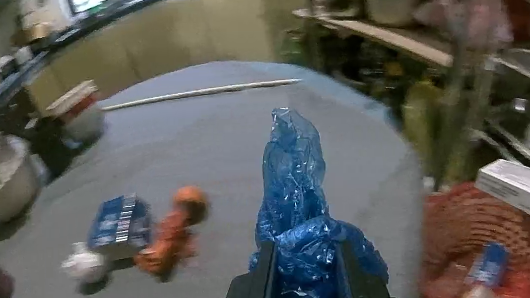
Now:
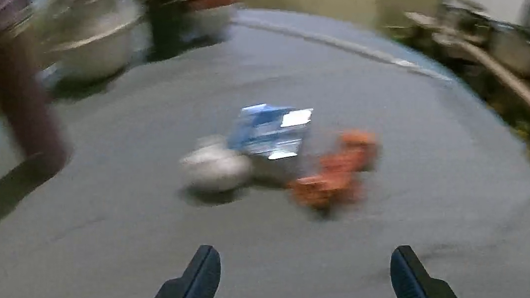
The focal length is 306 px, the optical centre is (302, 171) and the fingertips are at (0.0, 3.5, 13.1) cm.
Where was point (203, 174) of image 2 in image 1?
[77, 273]
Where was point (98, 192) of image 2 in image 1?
out of view
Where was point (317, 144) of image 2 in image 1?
[160, 211]
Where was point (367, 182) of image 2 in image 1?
[201, 232]
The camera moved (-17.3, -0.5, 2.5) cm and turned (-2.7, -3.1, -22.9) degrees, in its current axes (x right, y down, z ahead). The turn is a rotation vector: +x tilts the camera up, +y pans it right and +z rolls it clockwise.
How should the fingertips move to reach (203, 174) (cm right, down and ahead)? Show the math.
In image 1: (77, 273)
Lens distortion: too large to triangulate
Depth ≈ 25.3 cm
Right of the camera ≈ -8.4 cm
Down from the camera ≈ 0.2 cm
From the fingertips = (right, down, depth) - fingertips = (-8.4, 0.2, 25.3) - (0.0, 3.5, 13.1) = (-8.4, -3.3, 12.2) cm
Would closing now pinch that exact spot? no
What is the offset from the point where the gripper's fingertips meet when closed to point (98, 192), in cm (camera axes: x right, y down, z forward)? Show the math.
In image 1: out of view, so can't triangulate
Depth ≈ 25.8 cm
Right of the camera ≈ -20.6 cm
Down from the camera ≈ 2.0 cm
From the fingertips = (right, down, depth) - fingertips = (-20.6, 2.0, 25.8) - (0.0, 3.5, 13.1) = (-20.6, -1.5, 12.7) cm
Would closing now pinch that exact spot? no
